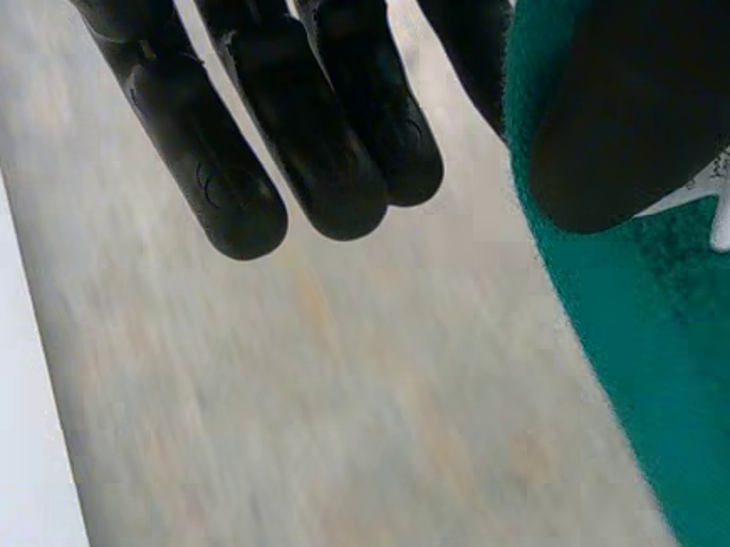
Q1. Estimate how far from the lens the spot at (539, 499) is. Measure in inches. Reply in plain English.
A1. Its depth is about 18.1 in.

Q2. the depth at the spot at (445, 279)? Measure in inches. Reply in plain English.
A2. About 20.4 in.

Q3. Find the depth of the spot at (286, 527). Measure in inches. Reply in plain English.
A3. The spot at (286, 527) sits about 19.8 in away.

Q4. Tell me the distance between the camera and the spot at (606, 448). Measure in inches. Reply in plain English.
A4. Around 17.9 in.

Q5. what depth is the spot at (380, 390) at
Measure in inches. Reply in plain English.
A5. It's 20.1 in away.

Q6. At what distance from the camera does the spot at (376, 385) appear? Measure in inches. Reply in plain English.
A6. Looks like 20.2 in.

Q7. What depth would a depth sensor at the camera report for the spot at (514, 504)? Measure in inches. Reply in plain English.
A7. It's roughly 18.3 in from the lens.

